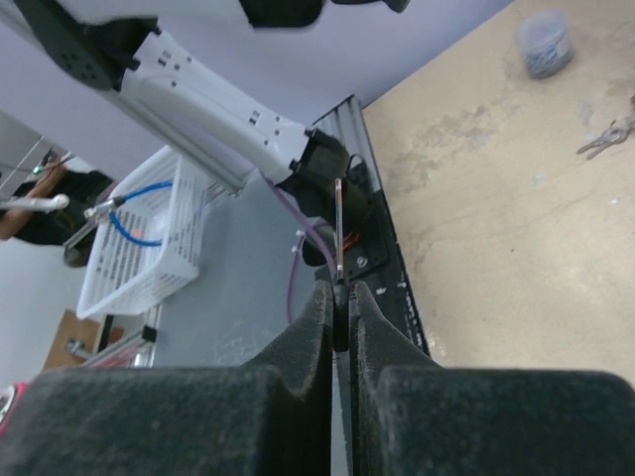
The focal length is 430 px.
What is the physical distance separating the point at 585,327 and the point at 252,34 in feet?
2.077

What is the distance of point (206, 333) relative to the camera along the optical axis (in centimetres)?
71.8

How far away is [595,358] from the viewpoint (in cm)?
34.0

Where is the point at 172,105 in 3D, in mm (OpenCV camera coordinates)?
(-150, -137, 460)

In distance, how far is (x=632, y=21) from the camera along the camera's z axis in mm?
480

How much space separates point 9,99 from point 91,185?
2.522 feet

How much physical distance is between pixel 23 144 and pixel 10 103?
0.159m

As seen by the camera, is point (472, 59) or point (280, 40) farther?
point (280, 40)

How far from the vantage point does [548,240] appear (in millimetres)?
418

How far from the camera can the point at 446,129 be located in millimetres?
596

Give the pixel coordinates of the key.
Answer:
(339, 230)

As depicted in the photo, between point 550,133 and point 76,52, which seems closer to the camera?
point 76,52

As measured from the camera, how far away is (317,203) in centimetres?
52.7

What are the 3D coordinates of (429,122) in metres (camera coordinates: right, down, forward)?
(0.166, -0.171, 0.631)

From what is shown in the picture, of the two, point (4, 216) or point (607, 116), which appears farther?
point (4, 216)

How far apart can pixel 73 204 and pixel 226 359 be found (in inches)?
49.06

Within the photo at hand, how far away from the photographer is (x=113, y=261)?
0.919m

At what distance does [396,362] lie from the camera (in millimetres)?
79
